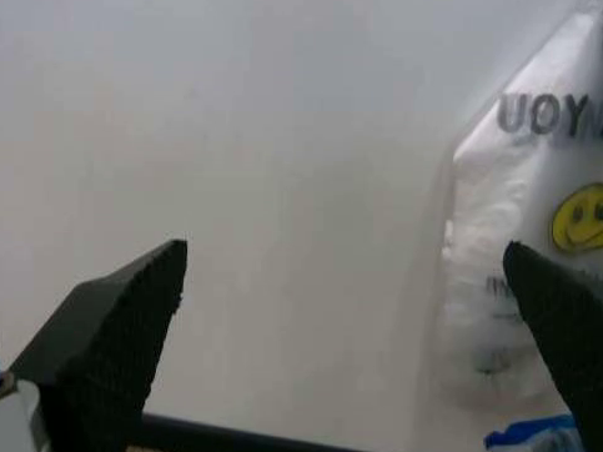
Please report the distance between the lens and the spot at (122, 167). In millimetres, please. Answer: Around 526 millimetres.
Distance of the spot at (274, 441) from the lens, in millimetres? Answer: Around 608 millimetres.
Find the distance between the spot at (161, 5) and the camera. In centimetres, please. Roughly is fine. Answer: Around 47 centimetres.
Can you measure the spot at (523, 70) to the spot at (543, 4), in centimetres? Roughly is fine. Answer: Around 5 centimetres.
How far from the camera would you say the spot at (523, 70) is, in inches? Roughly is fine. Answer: Around 17 inches.
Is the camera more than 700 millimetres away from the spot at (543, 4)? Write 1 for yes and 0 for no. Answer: 0
